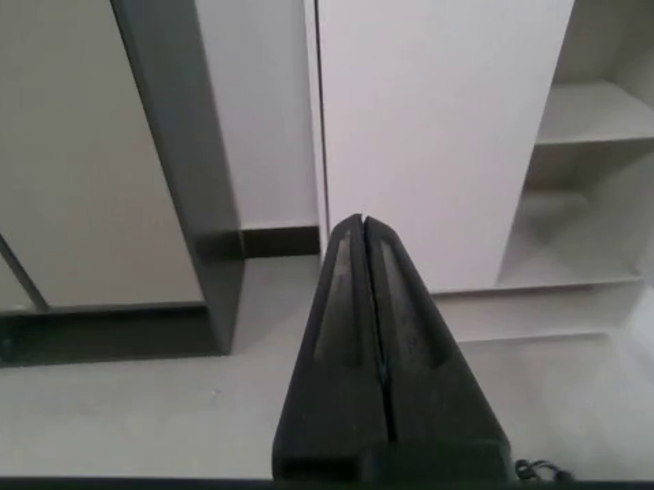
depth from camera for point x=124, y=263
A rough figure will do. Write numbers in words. twenty-one inches
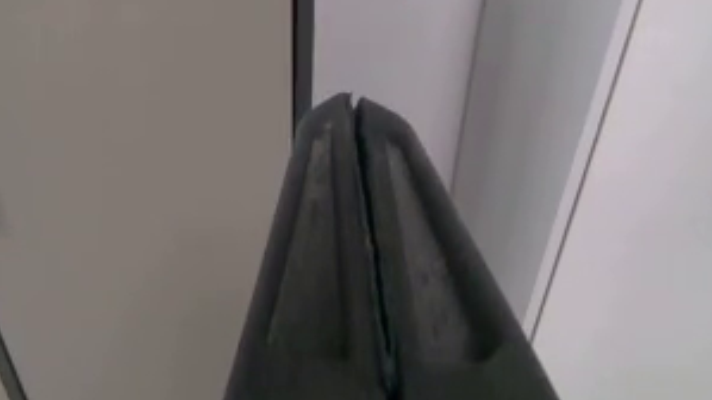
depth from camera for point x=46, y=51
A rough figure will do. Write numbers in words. fourteen inches
